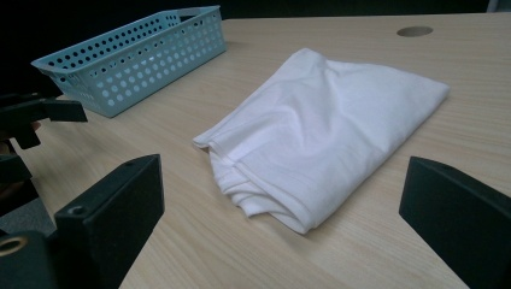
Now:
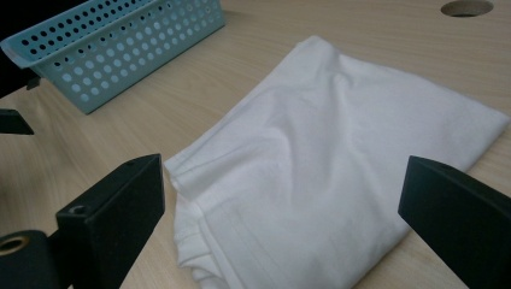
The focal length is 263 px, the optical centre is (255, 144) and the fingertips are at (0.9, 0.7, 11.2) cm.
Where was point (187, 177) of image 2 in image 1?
[221, 138]
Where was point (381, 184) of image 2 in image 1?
[368, 128]
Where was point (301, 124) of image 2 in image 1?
[305, 99]
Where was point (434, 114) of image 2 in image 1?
[399, 86]
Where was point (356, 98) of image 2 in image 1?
[342, 82]
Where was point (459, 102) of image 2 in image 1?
[415, 78]
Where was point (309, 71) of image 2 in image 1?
[305, 69]
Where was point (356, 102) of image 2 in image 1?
[343, 85]
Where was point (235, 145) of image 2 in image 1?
[255, 117]
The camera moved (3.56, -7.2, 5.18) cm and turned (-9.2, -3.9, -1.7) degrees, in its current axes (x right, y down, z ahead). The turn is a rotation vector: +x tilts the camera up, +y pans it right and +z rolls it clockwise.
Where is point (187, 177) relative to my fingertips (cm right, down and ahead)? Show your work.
Match in image 1: (221, 138)
Lens distortion: small
Corrected for the turn = (221, 138) rotated by (9.2, 3.9, 1.7) degrees = (240, 95)
Shift in y = 95 - 177 = -82 px
Pixels from centre = 95 - 144 = -49 px
Depth = (focal length · move down - pixels from centre · move ahead) / shift = (263 · (-7.2) - (-49) · 5.18) / (-82) = (-1893.6 - (-253.82)) / (-82) = -1639.78 / (-82) = 20.0 cm
Right of the camera = (x - centre x) · depth / focal length = (187 - 255) · 20.0 / 263 = -5.2 cm
Down from the camera = (y - centre y) · depth / focal length = (177 - 144) · 20.0 / 263 = 2.5 cm
From the fingertips = (right, down, depth) - fingertips = (-5.2, 2.5, 20.0) - (0.9, 0.7, 11.2) = (-6.1, 1.8, 8.8) cm
If I closed now, would that point be between the fingertips? no
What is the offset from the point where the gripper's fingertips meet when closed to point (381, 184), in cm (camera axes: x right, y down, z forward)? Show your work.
Match in image 1: (368, 128)
Lens distortion: small
Corrected for the turn = (368, 128) rotated by (9.2, 3.9, 1.7) degrees = (394, 87)
Shift in y = 87 - 184 = -97 px
Pixels from centre = 87 - 144 = -57 px
Depth = (focal length · move down - pixels from centre · move ahead) / shift = (263 · (-7.2) - (-57) · 5.18) / (-97) = (-1893.6 - (-295.26)) / (-97) = -1598.34 / (-97) = 16.5 cm
Right of the camera = (x - centre x) · depth / focal length = (381 - 255) · 16.5 / 263 = 7.9 cm
Down from the camera = (y - centre y) · depth / focal length = (184 - 144) · 16.5 / 263 = 2.5 cm
From the fingertips = (right, down, depth) - fingertips = (7.9, 2.5, 16.5) - (0.9, 0.7, 11.2) = (7.0, 1.8, 5.3) cm
If I closed now, would that point be between the fingertips? no
